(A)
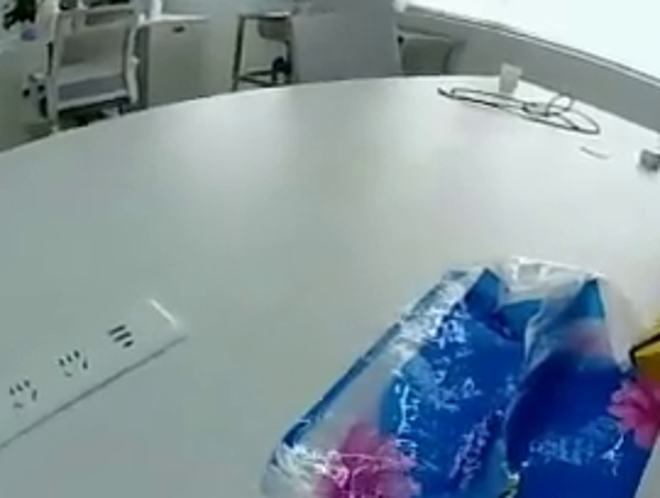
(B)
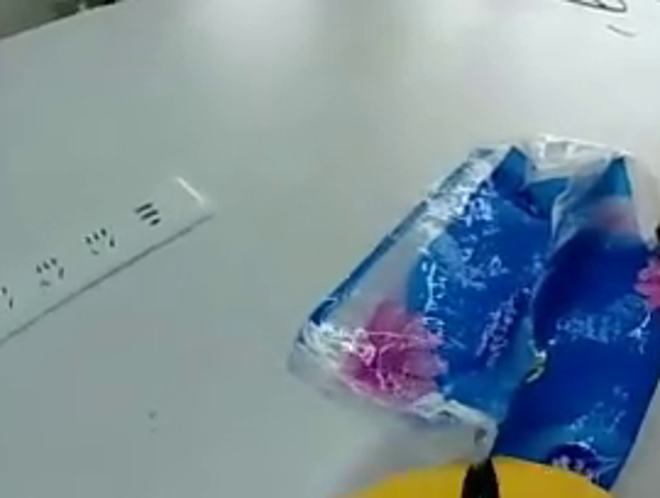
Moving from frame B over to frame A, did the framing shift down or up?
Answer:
Up.
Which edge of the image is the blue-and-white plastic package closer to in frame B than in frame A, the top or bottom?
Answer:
Top.
